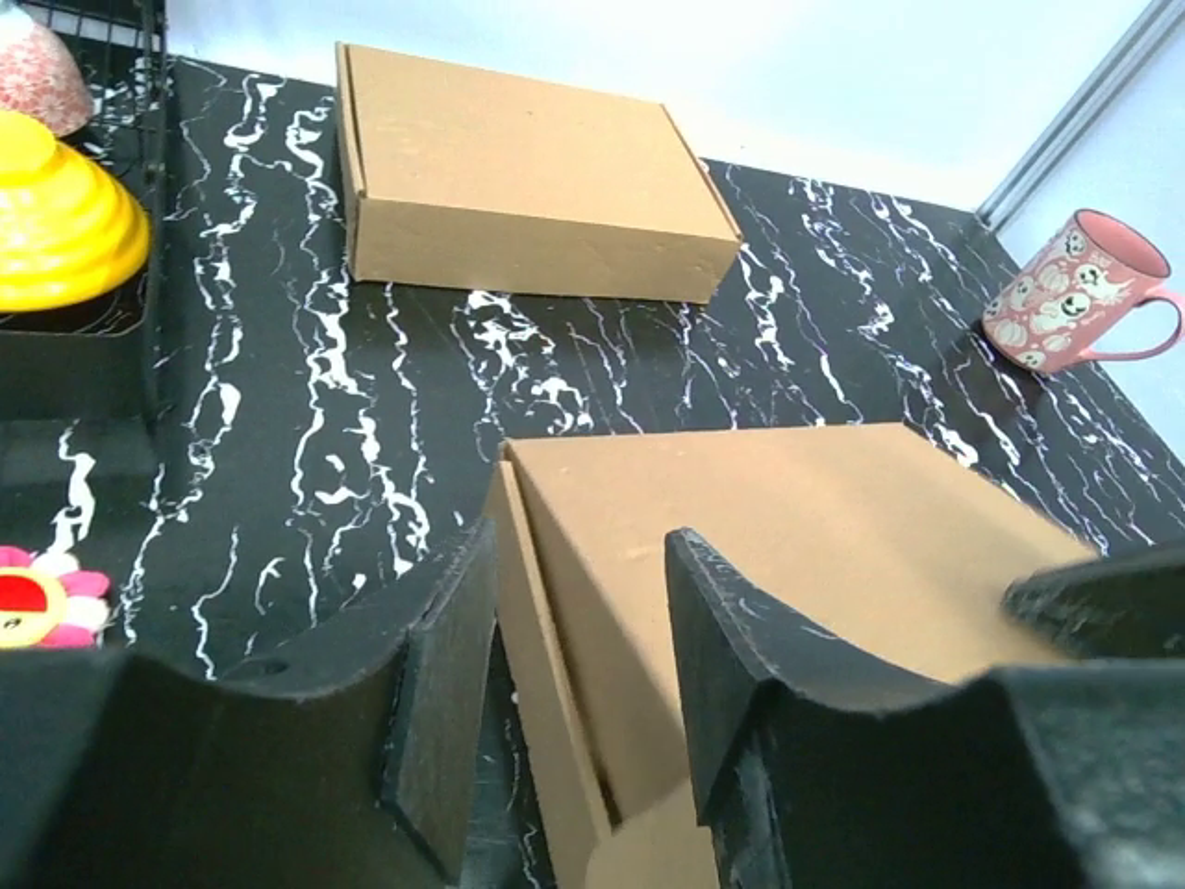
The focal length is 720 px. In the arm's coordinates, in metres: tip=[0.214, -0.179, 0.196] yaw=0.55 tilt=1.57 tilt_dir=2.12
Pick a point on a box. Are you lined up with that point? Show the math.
Box: at (491, 180)
Where the gripper would land, going straight down: (447, 792)
Error right in the image ≈ -0.031 m, ignoring height (the point only appears right of the landing spot because of the viewpoint)
Error up in the image ≈ 0.342 m
Image right, in the arm's axes = (cos(yaw), sin(yaw)) = (cos(0.55), sin(0.55)) = (0.853, 0.523)
Image up, in the arm's axes = (-sin(yaw), cos(yaw)) = (-0.523, 0.853)
Move = error right × image right + error up × image up = -0.031 × (0.853, 0.523) + 0.342 × (-0.523, 0.853) = (-0.205, 0.276) m
Goal = tip + move = (0.214, -0.179) + (-0.205, 0.276) = (0.009, 0.097) m
Distance to move = √((-0.205)² + 0.276²) = 0.344 m
Lined up (within 0.02 m)? 0.344 ≥ 0.02, so no
